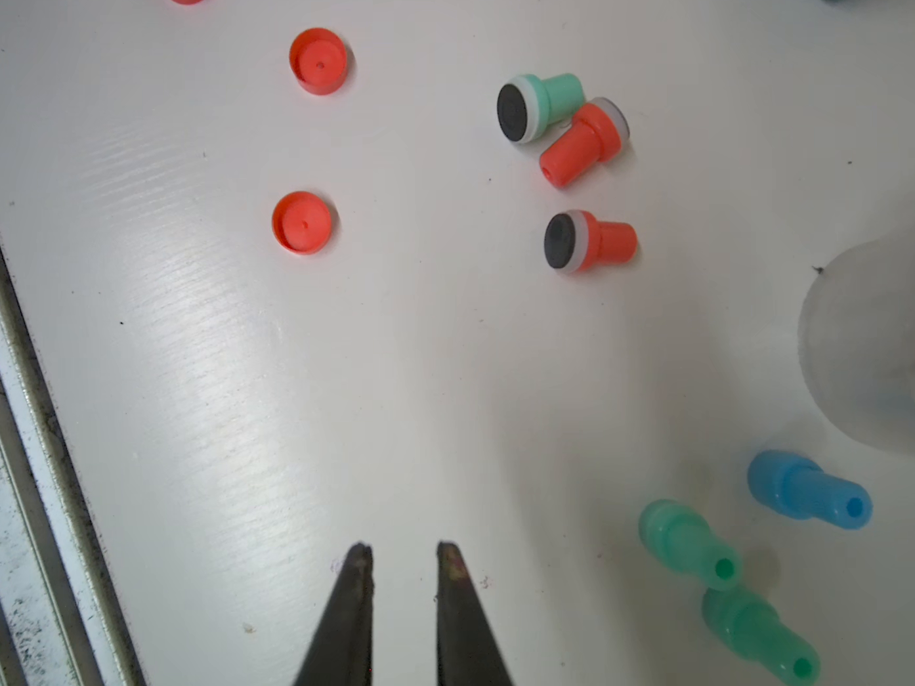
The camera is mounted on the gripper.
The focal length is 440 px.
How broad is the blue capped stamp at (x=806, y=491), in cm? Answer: ~2.4 centimeters
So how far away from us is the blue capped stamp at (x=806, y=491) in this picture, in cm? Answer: ~18.6 centimeters
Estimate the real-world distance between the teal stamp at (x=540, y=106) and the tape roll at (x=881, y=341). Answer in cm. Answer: ~16.6 centimeters
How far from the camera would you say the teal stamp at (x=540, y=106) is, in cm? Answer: ~19.3 centimeters
